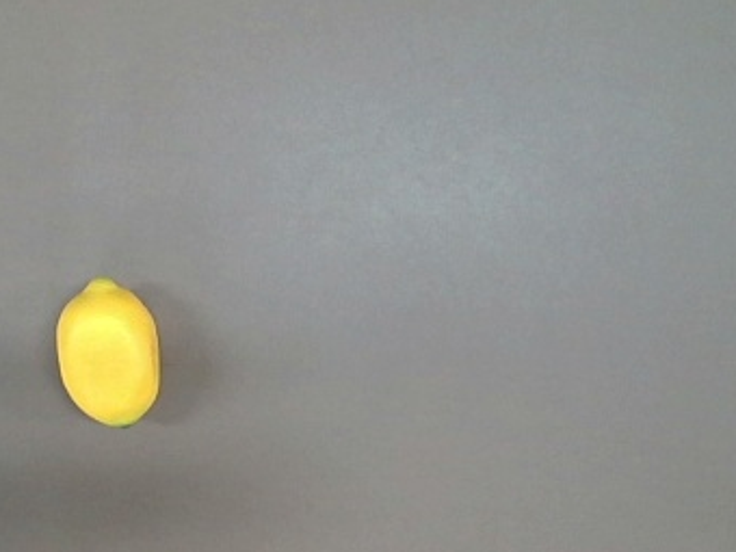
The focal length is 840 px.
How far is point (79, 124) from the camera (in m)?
0.530
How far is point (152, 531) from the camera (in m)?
0.567
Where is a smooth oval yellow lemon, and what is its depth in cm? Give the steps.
Pixel: (107, 332)
Opposite edges: (108, 280), (108, 425)
Span in the image = 425 − 280 = 145 px
Actual span ≈ 8.8 cm
Depth = focal length × actual span ÷ span in the image = 840 × 8.8 ÷ 145 = 51.0 cm
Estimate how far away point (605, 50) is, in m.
0.526
